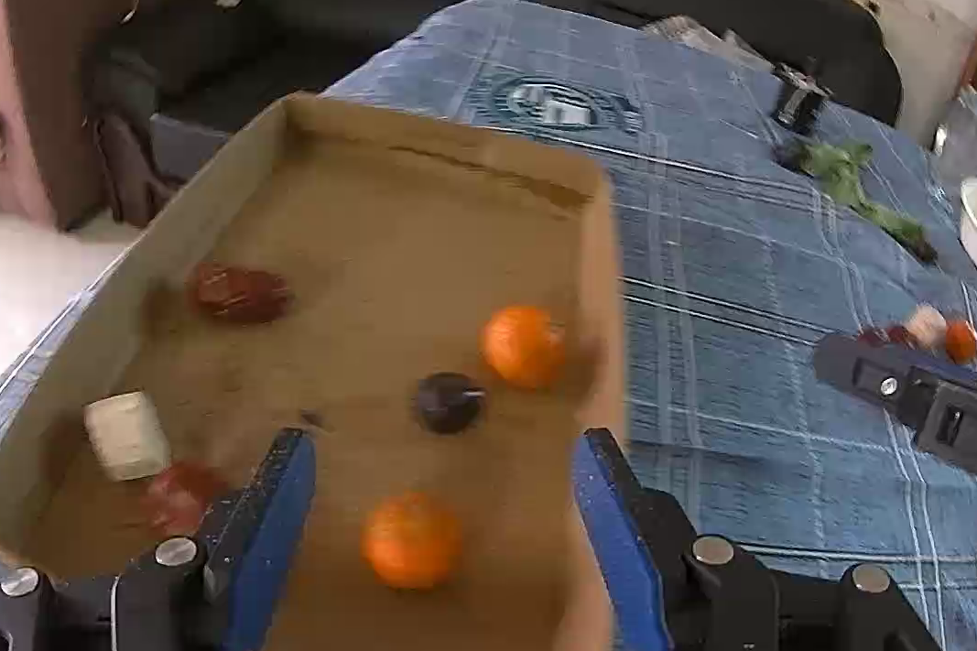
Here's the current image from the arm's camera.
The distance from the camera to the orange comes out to 160 millimetres.
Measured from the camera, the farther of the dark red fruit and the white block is the dark red fruit.
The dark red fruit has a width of 25 millimetres.
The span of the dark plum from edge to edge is 28 millimetres.
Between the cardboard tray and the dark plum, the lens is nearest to the dark plum.
